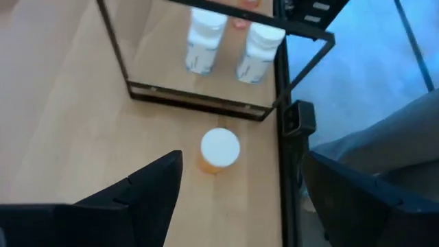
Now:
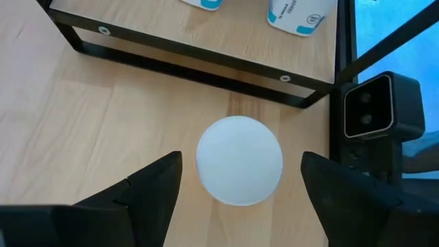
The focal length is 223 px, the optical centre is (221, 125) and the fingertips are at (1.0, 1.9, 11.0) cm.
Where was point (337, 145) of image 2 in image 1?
[281, 139]
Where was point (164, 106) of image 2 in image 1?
[182, 125]
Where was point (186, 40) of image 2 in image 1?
[195, 91]
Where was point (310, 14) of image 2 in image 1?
[255, 75]
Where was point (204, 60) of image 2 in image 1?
[204, 99]
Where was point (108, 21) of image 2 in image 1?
[156, 84]
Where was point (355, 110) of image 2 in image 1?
[287, 120]
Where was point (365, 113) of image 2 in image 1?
[291, 121]
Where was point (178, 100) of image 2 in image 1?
[190, 121]
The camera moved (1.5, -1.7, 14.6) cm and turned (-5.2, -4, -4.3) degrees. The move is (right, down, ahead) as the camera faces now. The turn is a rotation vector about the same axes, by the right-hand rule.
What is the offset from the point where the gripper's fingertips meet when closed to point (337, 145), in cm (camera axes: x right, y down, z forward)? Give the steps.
In image 1: (281, 139)
Lens distortion: small
With the camera's turn undone = (281, 139) rotated by (5.2, 4, 4.3) degrees = (297, 124)
Disparity in x = 297 − 337 = -40 px
Pixels from centre = 297 − 221 = 76 px
Depth = (focal length × move right − pixels from centre × move ahead) ÷ disparity = (223 × 1.5 − 76 × 14.6) ÷ (-40) = (334.5 − 1109.6) ÷ (-40) = -775.1 ÷ (-40) = 19.4 cm
Right of the camera = (x − centre x) × depth ÷ focal length = (337 − 221) × 19.4 ÷ 223 = 10.1 cm
Down from the camera = (y − centre y) × depth ÷ focal length = (145 − 125) × 19.4 ÷ 223 = 1.7 cm
Offset = (right, down, depth) − fingertips = (10.1, 1.7, 19.4) − (1.0, 1.9, 11.0) = (9.1, -0.2, 8.4) cm
Between the fingers? no
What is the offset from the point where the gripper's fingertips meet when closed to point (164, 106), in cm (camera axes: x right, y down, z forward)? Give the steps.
In image 1: (182, 125)
Lens distortion: small
With the camera's turn undone = (182, 125) rotated by (5.2, 4, 4.3) degrees = (199, 102)
Disparity in x = 199 − 164 = 35 px
Pixels from centre = 199 − 221 = -22 px
Depth = (focal length × move right − pixels from centre × move ahead) ÷ disparity = (223 × 1.5 − (-22) × 14.6) ÷ 35 = (334.5 − (-321.2)) ÷ 35 = 655.7 ÷ 35 = 18.7 cm
Right of the camera = (x − centre x) × depth ÷ focal length = (164 − 221) × 18.7 ÷ 223 = -4.8 cm
Down from the camera = (y − centre y) × depth ÷ focal length = (106 − 125) × 18.7 ÷ 223 = -1.6 cm
Offset = (right, down, depth) − fingertips = (-4.8, -1.6, 18.7) − (1.0, 1.9, 11.0) = (-5.8, -3.5, 7.7) cm
Between the fingers? no
